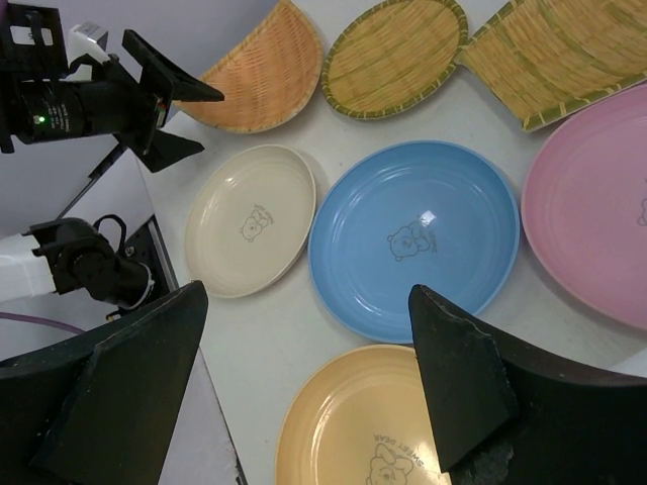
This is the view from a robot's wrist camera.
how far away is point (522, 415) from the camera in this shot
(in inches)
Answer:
2.6 in
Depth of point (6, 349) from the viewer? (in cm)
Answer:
67.7 cm
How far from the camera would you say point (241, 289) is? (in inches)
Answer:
18.2 in
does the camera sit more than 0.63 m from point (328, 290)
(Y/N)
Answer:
N
